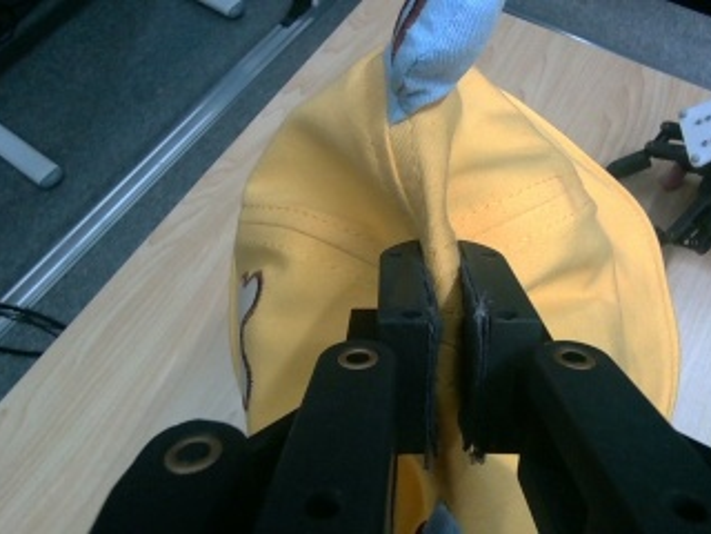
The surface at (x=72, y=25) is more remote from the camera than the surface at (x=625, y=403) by 1.6 meters.
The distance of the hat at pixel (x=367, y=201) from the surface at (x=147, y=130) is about 1.4 meters.
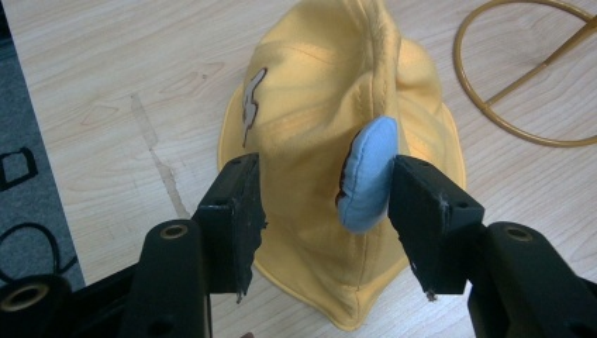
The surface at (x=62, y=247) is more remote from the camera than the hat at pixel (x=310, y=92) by 0.7 meters.
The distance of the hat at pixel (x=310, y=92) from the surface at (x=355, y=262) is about 0.1 meters.
